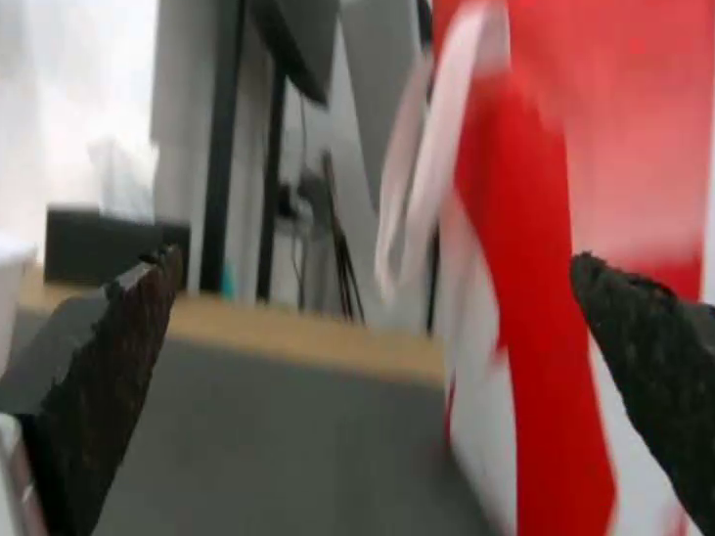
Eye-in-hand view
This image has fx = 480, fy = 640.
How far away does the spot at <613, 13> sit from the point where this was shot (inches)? About 8.1 inches.
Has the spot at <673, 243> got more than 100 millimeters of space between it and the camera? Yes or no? Yes
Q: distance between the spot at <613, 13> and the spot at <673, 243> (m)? approx 0.077 meters
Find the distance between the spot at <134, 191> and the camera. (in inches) Close to 31.8 inches.
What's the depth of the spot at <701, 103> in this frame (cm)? Close to 19.0 centimeters.
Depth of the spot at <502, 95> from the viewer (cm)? Roughly 25.0 centimeters from the viewpoint.
